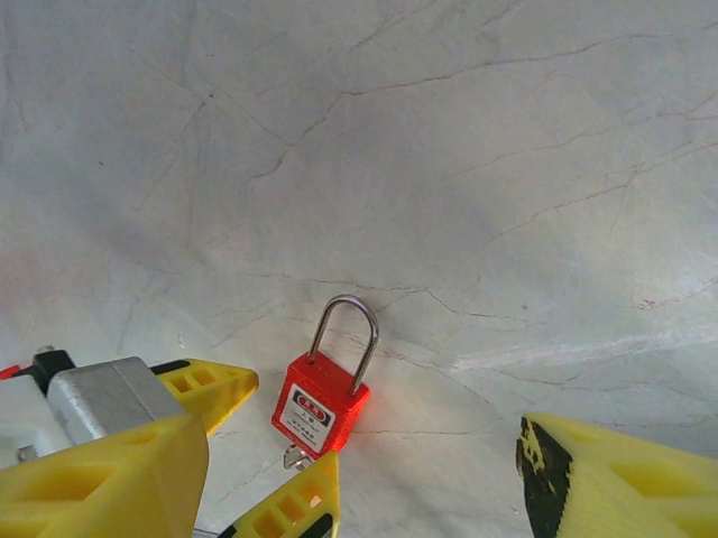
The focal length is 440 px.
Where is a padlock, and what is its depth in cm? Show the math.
Location: (322, 400)
Opposite edges: (296, 358), (368, 395)
Apparent size = √((368 − 296)² + (395 − 358)²) = 81 px
True size ≈ 4.0 cm
Depth = focal length × true size ÷ apparent size = 440 × 4.0 ÷ 81 = 21.7 cm
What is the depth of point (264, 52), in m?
0.19
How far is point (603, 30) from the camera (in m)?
0.13
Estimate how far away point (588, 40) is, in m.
0.13
